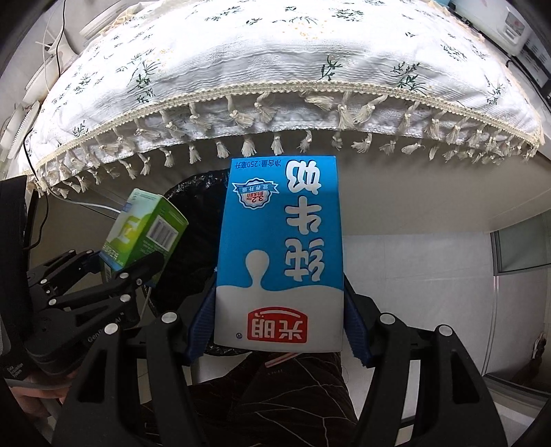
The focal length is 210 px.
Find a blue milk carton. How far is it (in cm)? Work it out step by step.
Pixel: (282, 248)
Edge pixels: (219, 251), (342, 255)
Size in pixels = √((342 − 219)² + (255 − 251)²) = 123 px
Actual size ≈ 6.1 cm
Depth = focal length × actual size / size in pixels = 210 × 6.1 / 123 = 10.4 cm
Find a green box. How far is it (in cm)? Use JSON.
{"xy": [144, 230], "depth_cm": 14.5}
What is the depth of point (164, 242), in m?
0.17
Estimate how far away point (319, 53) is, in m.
0.10
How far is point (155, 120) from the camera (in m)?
0.15
